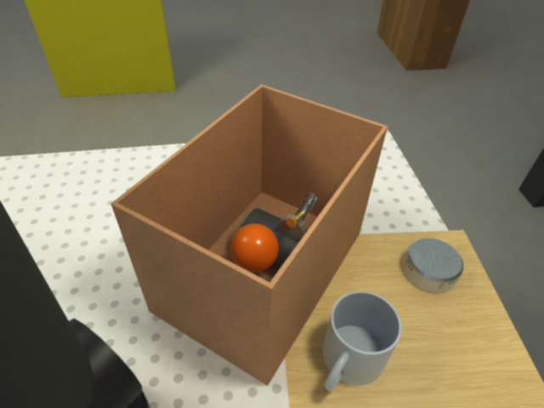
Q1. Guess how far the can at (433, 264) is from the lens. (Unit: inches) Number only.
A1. 24.6

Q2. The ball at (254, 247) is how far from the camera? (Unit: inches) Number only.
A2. 21.4

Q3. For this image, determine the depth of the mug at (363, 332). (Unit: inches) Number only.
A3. 22.7

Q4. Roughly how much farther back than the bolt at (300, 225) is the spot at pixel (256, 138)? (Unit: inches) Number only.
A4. 3.7

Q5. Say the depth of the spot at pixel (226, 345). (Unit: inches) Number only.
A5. 20.3

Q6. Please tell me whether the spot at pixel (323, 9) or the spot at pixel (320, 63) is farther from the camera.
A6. spot at pixel (323, 9)

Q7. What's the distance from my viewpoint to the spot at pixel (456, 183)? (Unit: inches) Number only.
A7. 71.6

